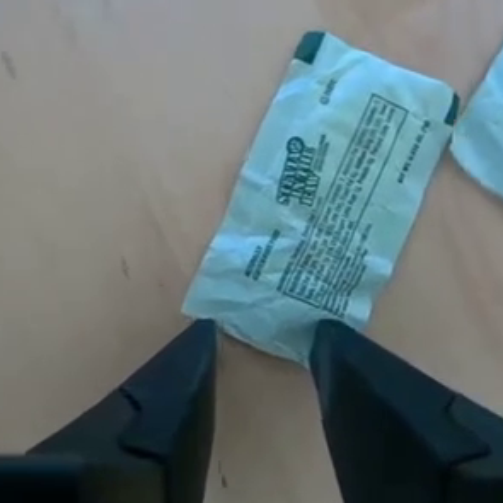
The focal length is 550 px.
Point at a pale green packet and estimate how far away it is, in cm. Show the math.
Location: (299, 263)
Edges: (260, 349), (386, 61)
Span in the image = √((386 − 260)² + (349 − 61)²) = 314 px
Real span ≈ 5.6 cm
Depth = focal length × real span ÷ span in the image = 550 × 5.6 ÷ 314 = 9.8 cm
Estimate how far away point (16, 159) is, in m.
0.10
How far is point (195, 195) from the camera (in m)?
0.10
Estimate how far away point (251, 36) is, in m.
0.10
